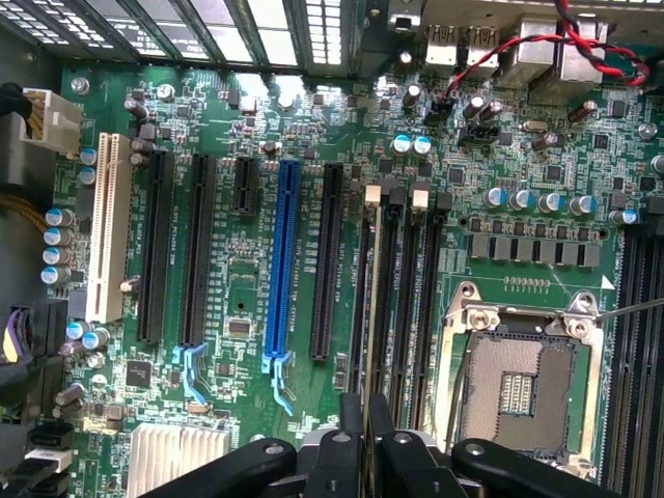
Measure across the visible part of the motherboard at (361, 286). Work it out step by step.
True size ~ 26.8 cm
Edge pixels: (50, 280), (617, 292)
Apparent size = sqrt((617 - 50)**2 + (292 - 280)**2) = 567 px
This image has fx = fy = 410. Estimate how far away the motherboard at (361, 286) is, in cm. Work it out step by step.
Depth = focal length * true size / apparent size = 410 * 26.8 / 567 = 19.4 cm
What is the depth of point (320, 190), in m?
0.20
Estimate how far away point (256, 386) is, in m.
0.20
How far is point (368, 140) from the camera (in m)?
0.20
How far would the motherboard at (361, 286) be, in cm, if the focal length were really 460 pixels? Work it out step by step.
Depth = focal length * true size / apparent size = 460 * 26.8 / 567 = 21.7 cm
